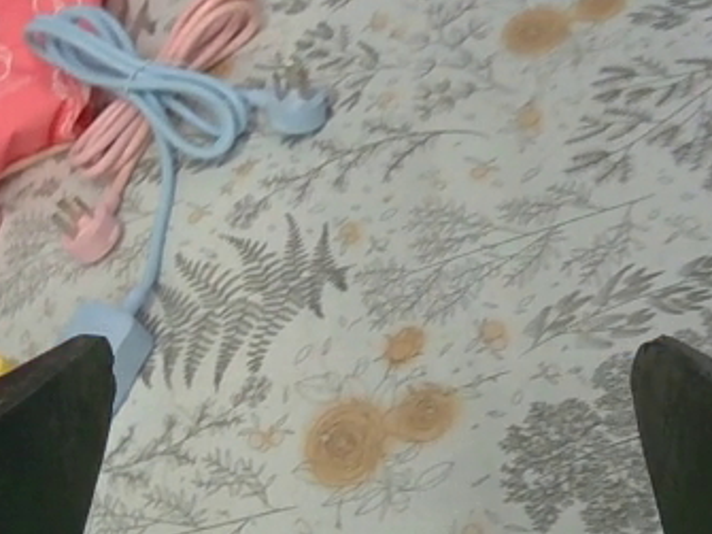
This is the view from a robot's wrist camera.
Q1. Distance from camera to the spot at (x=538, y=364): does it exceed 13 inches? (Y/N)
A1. Y

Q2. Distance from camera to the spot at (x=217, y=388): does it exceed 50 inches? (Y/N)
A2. N

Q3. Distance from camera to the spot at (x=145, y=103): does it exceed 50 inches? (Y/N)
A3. N

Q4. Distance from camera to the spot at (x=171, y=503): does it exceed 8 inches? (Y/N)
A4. Y

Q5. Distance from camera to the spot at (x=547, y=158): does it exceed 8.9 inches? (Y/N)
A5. Y

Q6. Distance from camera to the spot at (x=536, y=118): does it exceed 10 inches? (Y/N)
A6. Y

